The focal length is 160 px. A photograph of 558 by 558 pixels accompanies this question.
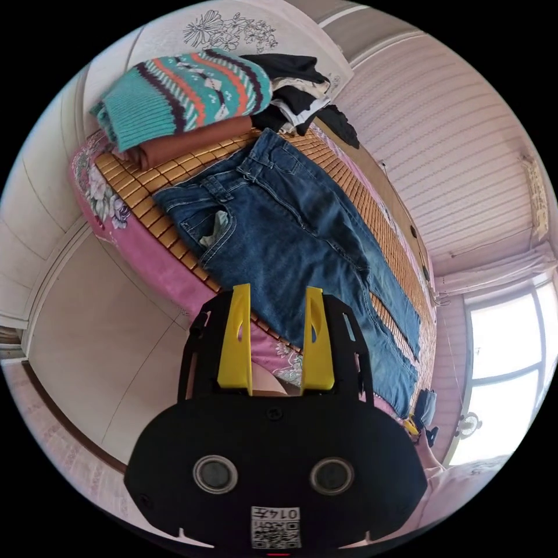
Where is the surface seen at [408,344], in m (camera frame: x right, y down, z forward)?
(0.608, 0.287, 0.619)

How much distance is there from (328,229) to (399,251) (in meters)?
0.704

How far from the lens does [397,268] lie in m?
0.698

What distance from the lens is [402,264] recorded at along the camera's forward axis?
76.4 centimetres

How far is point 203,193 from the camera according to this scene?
0.740ft

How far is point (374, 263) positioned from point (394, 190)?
5.245 ft

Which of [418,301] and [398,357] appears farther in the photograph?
[418,301]

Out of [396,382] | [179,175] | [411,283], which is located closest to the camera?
[179,175]

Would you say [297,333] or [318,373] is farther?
[297,333]

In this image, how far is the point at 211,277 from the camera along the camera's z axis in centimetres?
21.8

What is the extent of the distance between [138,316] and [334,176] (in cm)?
94.9

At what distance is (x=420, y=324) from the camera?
0.800m

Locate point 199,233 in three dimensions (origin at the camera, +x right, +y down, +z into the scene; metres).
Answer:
(-0.120, -0.075, 0.213)

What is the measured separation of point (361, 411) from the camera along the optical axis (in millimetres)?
45

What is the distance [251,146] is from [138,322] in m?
0.729

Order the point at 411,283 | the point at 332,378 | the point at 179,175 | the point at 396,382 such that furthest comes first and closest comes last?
the point at 411,283 > the point at 396,382 > the point at 179,175 > the point at 332,378

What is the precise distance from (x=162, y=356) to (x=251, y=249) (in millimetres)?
621

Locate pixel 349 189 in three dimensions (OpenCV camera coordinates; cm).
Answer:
(27.9, -39.7, 58.3)

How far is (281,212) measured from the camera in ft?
1.011

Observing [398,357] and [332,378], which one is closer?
[332,378]

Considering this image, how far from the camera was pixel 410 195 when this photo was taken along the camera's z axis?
1.415m

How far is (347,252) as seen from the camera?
1.200 feet

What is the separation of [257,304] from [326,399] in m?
0.195
